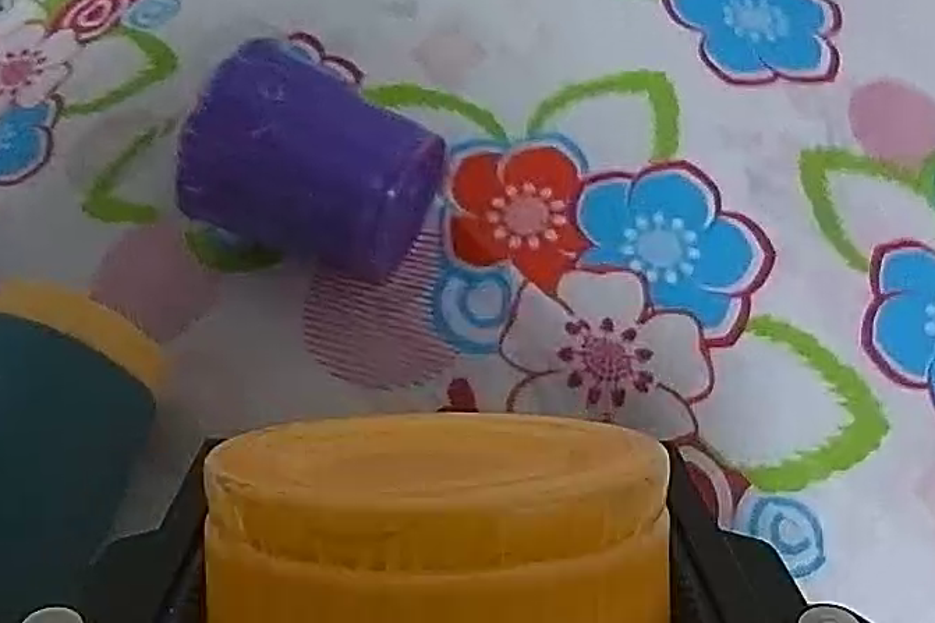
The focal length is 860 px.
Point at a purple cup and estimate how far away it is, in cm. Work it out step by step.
Pixel: (286, 162)
Endpoints: (194, 109), (419, 232)
Size in the image = sqrt((419 - 194)^2 + (232 - 109)^2) = 256 px
Physical size: about 8.4 cm
Distance = focal length * physical size / size in the image = 860 * 8.4 / 256 = 28.2 cm
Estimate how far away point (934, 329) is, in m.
0.265
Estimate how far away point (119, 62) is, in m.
0.393
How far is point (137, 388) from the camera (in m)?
0.240
